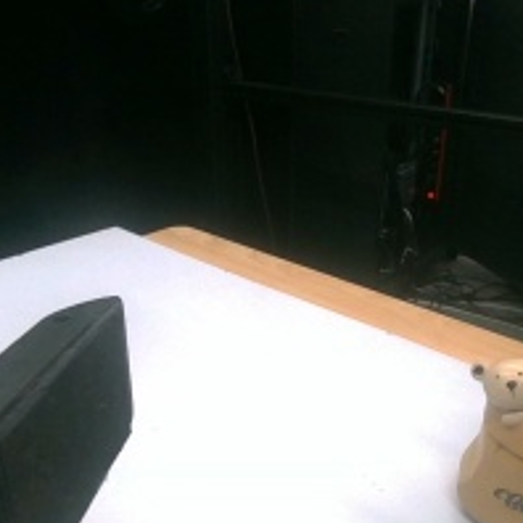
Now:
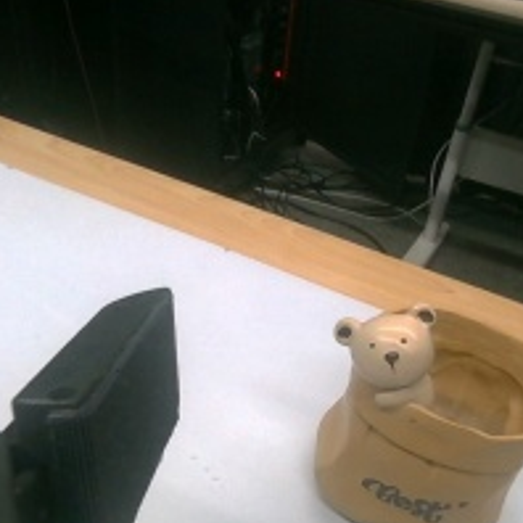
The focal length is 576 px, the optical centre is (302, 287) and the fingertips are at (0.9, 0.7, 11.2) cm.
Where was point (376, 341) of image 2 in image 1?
[500, 373]
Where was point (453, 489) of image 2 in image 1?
out of view
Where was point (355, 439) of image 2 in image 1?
[487, 456]
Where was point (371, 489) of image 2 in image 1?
[501, 498]
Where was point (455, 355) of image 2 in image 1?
out of view
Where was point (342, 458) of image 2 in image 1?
[477, 473]
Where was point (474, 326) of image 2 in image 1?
out of view
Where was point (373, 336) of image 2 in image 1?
[498, 370]
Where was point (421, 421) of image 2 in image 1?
out of view
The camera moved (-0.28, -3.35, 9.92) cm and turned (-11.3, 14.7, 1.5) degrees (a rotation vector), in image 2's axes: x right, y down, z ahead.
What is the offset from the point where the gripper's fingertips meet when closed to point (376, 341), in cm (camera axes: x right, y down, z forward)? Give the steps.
In image 1: (500, 373)
Lens distortion: small
With the camera's turn undone = (500, 373) rotated by (11.3, -14.7, -1.5) degrees = (344, 254)
Parallax in y = 254 − 341 = -87 px
Pixels from centre = 254 − 287 = -33 px
Depth = (focal length × move down − pixels from centre × move ahead) / parallax = (576 × (-3.35) − (-33) × 9.92) / (-87) = (-1929.6 − (-327.36)) / (-87) = -1602.24 / (-87) = 18.4 cm
Right of the camera = (x − centre x) × depth / focal length = (376 − 302) × 18.4 / 576 = 2.4 cm
Down from the camera = (y − centre y) × depth / focal length = (341 − 287) × 18.4 / 576 = 1.7 cm
Offset = (right, down, depth) − fingertips = (2.4, 1.7, 18.4) − (0.9, 0.7, 11.2) = (1.5, 1.0, 7.2) cm
Would closing now pinch that exact spot? no
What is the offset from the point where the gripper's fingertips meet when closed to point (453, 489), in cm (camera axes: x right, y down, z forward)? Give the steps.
In image 1: out of view, so can't triangulate
Estimated depth ≈ 20.6 cm
Right of the camera = (x − centre x) × depth / focal length = (453 − 302) × 20.6 / 576 = 5.4 cm
Down from the camera = (y − centre y) × depth / focal length = (489 − 287) × 20.6 / 576 = 7.2 cm
Offset = (right, down, depth) − fingertips = (5.4, 7.2, 20.6) − (0.9, 0.7, 11.2) = (4.5, 6.5, 9.4) cm
Would closing now pinch that exact spot? no
